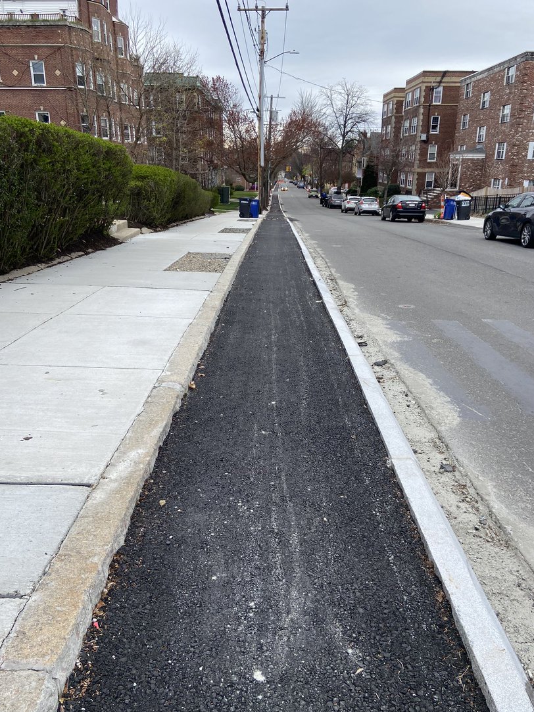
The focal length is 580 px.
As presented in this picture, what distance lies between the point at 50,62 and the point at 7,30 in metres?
3.42

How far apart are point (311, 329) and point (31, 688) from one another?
5.75m

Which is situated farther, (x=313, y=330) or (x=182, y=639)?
(x=313, y=330)

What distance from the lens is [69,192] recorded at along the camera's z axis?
10350mm

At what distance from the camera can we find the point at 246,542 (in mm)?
2979

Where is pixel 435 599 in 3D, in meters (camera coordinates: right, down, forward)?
(0.76, 1.09, 2.58)

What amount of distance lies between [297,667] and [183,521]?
114 centimetres

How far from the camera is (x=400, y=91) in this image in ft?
231

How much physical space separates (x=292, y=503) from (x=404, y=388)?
235 cm

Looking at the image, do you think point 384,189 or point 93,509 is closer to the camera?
point 93,509

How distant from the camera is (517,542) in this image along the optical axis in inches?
120

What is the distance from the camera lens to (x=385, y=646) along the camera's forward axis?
7.64 feet

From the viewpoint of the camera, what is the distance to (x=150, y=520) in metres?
3.16

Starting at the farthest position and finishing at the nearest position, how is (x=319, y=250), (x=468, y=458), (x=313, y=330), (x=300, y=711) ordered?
(x=319, y=250) → (x=313, y=330) → (x=468, y=458) → (x=300, y=711)

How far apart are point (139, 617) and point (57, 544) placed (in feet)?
1.82

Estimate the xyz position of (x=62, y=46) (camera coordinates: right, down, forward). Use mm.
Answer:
(-12668, -19161, 36316)

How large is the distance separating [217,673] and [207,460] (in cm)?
174

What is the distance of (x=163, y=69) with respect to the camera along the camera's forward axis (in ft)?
88.5

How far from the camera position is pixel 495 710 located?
6.52ft

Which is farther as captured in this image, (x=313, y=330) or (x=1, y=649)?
(x=313, y=330)

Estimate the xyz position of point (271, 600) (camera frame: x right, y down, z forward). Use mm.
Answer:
(19, 1086, 2563)

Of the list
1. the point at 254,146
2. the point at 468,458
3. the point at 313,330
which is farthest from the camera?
the point at 254,146

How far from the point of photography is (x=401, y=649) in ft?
7.58
